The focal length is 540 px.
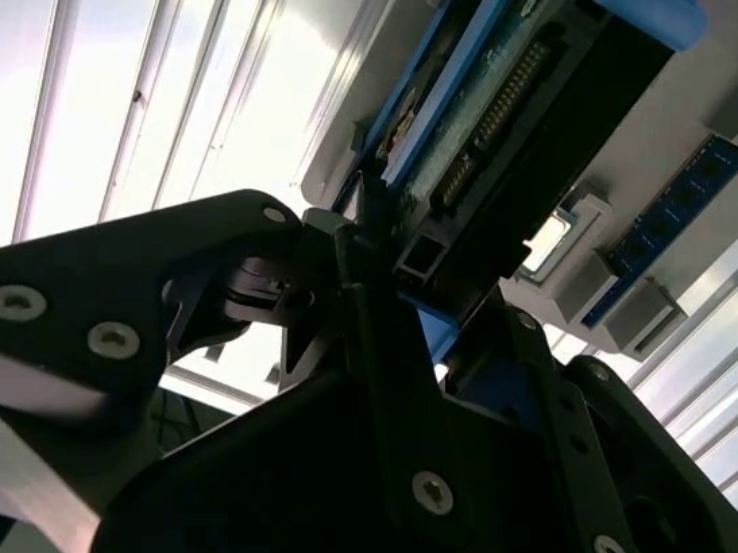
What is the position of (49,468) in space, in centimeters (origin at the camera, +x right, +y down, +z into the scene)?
(-3.6, 2.2, 6.1)

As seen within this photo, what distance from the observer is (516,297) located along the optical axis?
289 millimetres

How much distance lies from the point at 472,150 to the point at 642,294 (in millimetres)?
225

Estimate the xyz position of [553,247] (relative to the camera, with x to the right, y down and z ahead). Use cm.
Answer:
(9.1, -1.4, 26.3)

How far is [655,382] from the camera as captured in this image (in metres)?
0.330

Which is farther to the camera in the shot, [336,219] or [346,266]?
[336,219]

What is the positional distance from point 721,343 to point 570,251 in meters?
0.128

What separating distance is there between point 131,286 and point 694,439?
38.8 cm

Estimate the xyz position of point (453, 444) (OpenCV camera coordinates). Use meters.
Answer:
(0.012, 0.023, 0.074)

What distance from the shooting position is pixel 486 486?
0.078 metres

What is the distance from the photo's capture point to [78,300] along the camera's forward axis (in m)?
0.071

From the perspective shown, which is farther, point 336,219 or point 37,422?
point 336,219

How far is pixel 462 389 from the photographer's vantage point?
122 millimetres

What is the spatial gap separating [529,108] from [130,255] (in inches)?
2.87

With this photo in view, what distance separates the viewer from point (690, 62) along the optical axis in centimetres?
22.8

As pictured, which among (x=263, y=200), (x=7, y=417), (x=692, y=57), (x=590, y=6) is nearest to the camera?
(x=7, y=417)

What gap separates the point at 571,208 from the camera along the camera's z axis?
0.843ft

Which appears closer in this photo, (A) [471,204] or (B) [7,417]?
(B) [7,417]

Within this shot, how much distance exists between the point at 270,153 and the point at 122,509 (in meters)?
0.226

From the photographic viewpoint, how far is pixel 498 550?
6.8 cm

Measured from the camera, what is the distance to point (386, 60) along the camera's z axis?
9.22 inches

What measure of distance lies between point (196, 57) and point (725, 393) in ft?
1.182

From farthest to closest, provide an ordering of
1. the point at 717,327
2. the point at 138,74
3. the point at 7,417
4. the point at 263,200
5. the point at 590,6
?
the point at 717,327 → the point at 138,74 → the point at 263,200 → the point at 590,6 → the point at 7,417
